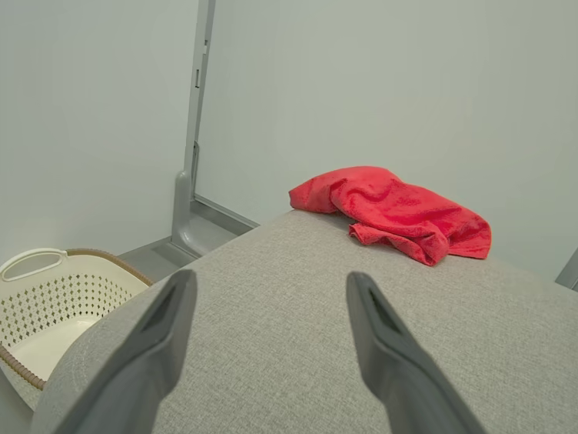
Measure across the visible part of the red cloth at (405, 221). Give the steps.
Actual size ≈ 24.3 cm
Opposite edges: (314, 177), (481, 258)
Size in the image = √((481 − 314)² + (258 − 177)²) = 186 px
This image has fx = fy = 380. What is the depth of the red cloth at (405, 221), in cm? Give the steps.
Distance from the camera = focal length × actual size ÷ size in the image = 380 × 24.3 ÷ 186 = 49.6 cm
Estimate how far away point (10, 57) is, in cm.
48.8
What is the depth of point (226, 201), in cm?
114.7
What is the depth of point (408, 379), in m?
0.071
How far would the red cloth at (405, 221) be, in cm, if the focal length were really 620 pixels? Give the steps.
Distance from the camera = focal length × actual size ÷ size in the image = 620 × 24.3 ÷ 186 = 81.0 cm
